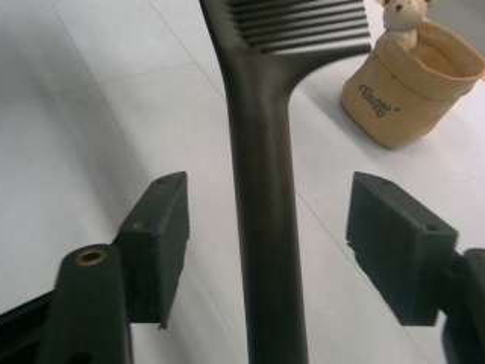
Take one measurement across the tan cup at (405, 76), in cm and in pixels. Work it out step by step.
Physical size ≈ 7.3 cm
Edges: (376, 47), (443, 114)
Apparent size = √((443 - 376)² + (114 - 47)²) = 95 px
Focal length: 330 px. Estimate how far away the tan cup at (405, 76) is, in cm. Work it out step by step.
Depth = focal length · physical size / apparent size = 330 · 7.3 / 95 = 25.4 cm
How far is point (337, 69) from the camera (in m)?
0.34
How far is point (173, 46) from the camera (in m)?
0.32
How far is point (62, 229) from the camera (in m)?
0.20
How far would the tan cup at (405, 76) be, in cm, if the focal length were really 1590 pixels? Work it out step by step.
Depth = focal length · physical size / apparent size = 1590 · 7.3 / 95 = 122.2 cm
